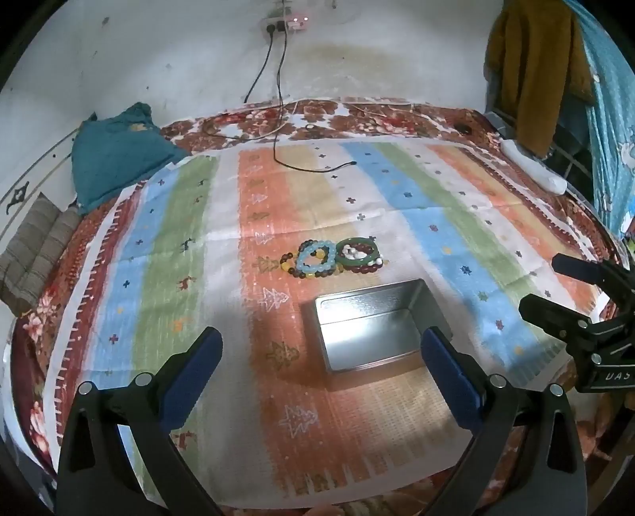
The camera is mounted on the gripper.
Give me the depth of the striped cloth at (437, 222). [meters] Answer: Approx. 0.464 meters.
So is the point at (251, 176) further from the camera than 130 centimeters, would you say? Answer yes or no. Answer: No.
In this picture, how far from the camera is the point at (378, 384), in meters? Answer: Approx. 0.254 meters.
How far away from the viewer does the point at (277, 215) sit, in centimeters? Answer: Approx. 46.1 centimeters.
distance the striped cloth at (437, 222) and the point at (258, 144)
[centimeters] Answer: Approx. 57.4 centimeters.
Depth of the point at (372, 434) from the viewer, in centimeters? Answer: Approx. 20.8 centimeters.
